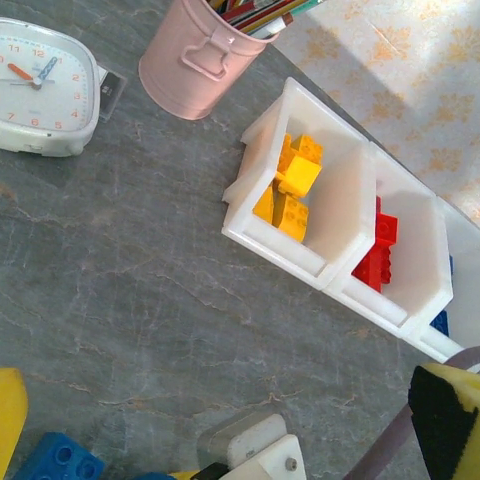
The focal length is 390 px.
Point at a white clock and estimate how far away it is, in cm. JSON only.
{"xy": [31, 77], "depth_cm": 28.8}
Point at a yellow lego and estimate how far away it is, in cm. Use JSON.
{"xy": [289, 214], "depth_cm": 40.3}
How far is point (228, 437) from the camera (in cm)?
17.3
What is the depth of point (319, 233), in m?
0.412
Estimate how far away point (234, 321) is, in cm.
34.9
